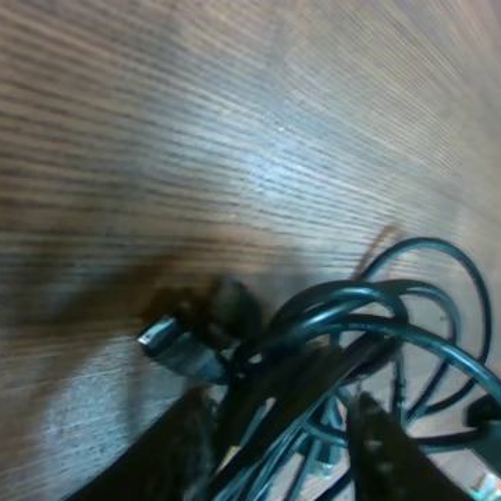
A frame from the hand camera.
<question>The small plug @ [162, 341]: left or right of the hand? Format: JSON</question>
<answer>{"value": "left"}</answer>
<question>Tell me how much farther the gripper must advance to line up with the small plug @ [162, 341]. (Unit: centimetres) Round it. Format: JSON</question>
<answer>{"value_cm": 4}</answer>
